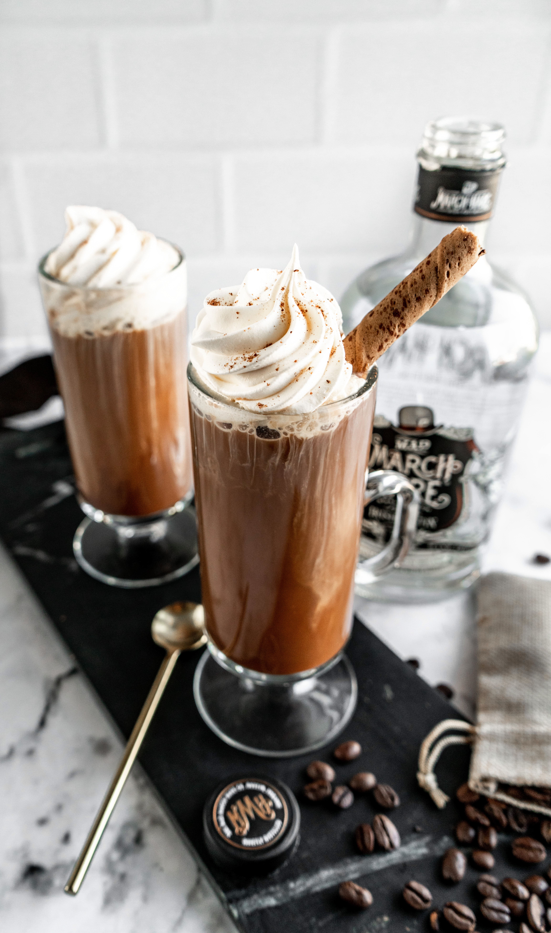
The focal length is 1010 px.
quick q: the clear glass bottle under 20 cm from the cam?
No
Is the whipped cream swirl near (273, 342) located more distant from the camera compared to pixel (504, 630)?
No
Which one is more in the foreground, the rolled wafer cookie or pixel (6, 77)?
Looks like the rolled wafer cookie.
